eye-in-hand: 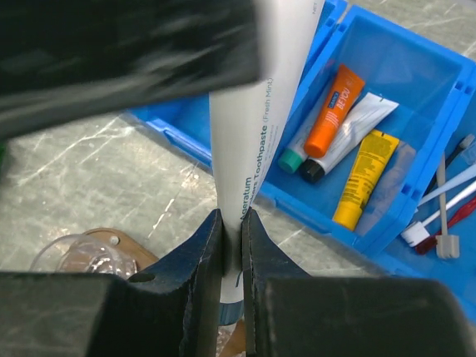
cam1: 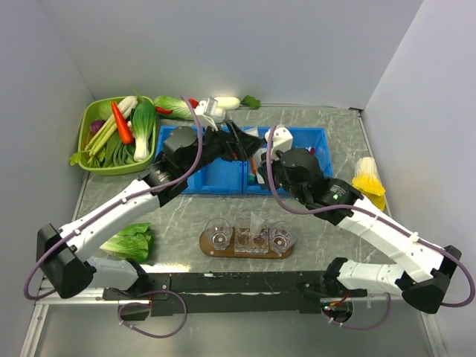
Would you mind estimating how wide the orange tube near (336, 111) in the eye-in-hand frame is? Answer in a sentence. It measures about 3.3 centimeters.
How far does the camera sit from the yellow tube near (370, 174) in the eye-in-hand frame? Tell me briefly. Roughly 41.2 centimeters from the viewpoint.
